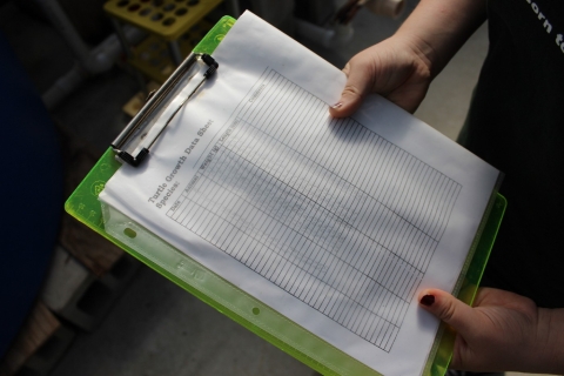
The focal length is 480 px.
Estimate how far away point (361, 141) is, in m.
0.47
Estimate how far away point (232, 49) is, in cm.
45.9
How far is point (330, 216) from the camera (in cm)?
43.3
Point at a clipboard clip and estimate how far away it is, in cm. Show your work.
Location: (154, 103)
Opposite edges: (119, 159), (206, 54)
Apparent size = sqrt((206 - 119)^2 + (159 - 54)^2) = 136 px
Physical size: about 12.0 cm
Depth = focal length * physical size / apparent size = 480 * 12.0 / 136 = 42.4 cm
